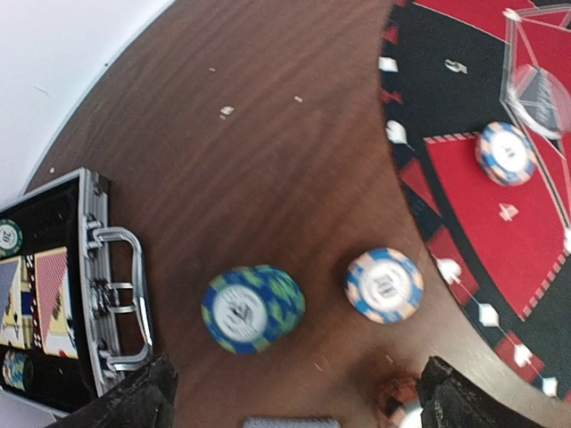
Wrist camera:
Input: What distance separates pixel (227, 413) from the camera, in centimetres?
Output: 17.9 centimetres.
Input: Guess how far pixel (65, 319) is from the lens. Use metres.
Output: The camera is 0.186 metres from pixel (65, 319).
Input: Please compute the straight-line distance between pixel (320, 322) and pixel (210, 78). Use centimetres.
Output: Around 20.5 centimetres, point to point.
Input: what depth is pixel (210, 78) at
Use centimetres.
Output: It's roughly 22.3 centimetres from the lens.
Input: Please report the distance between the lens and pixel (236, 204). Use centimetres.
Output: Roughly 20.0 centimetres.
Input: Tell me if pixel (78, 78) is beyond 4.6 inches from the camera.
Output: yes
